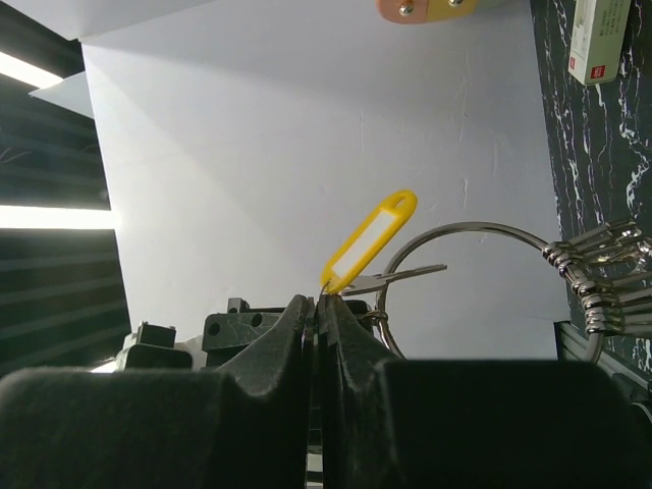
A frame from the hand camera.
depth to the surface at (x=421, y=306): 31 inches.
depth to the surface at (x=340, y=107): 31 inches.
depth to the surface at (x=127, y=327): 105 inches.
